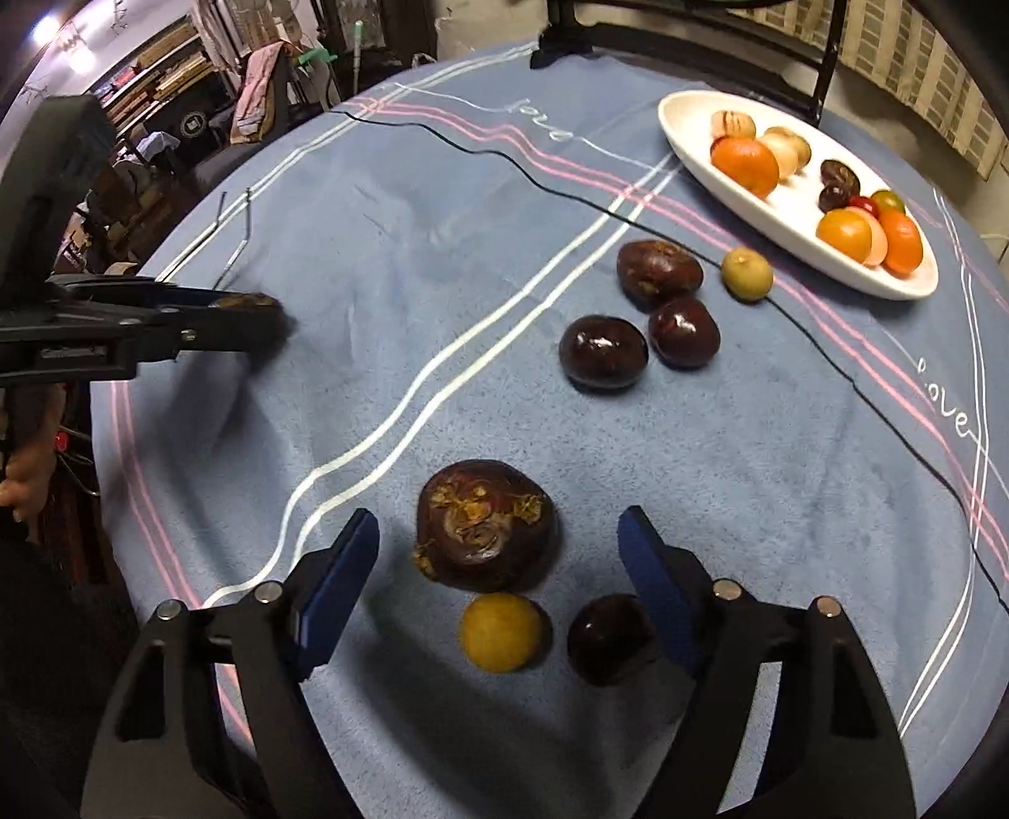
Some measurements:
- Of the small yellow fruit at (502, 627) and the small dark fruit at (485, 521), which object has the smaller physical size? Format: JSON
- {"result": "small yellow fruit"}
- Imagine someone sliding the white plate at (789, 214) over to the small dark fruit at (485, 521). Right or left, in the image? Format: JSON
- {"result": "left"}
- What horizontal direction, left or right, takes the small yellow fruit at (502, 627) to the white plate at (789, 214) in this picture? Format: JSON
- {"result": "right"}
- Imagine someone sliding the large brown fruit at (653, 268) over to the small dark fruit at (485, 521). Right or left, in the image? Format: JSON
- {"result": "left"}
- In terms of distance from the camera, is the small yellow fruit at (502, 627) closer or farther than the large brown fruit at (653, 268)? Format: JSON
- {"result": "closer"}
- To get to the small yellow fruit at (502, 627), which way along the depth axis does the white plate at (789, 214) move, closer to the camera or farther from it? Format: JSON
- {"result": "closer"}
